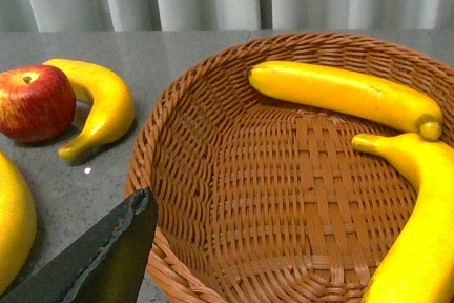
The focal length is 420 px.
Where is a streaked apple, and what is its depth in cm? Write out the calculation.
Pixel: (32, 97)
Edge pixels: (22, 68), (41, 140)
Apparent span = sqrt((41 - 22)**2 + (140 - 68)**2) = 74 px
True span ~ 6.7 cm
Distance from the camera = focal length * true span / apparent span = 420 * 6.7 / 74 = 38.0 cm
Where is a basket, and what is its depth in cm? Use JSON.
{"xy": [280, 223], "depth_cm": 28.6}
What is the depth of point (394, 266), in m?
0.214
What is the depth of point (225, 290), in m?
0.239
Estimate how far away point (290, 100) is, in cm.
39.9
